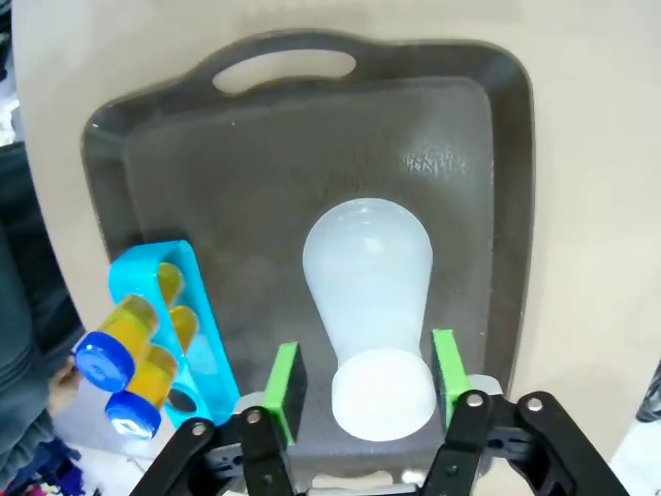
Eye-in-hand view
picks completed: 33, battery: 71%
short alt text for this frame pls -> Gripper over a white container on a dark tray
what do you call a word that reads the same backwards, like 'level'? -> It's called a palindrome.
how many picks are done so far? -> 33 picks
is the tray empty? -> No, it isn't.
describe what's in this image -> A gripper with green-lined fingers is around a white bottle-like object on a dark handled tray, next to a blue rack holding blue-capped tubes of yellow contents.
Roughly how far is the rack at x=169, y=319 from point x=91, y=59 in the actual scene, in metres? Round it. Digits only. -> 0.20
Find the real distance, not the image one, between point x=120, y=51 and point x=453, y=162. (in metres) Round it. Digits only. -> 0.24
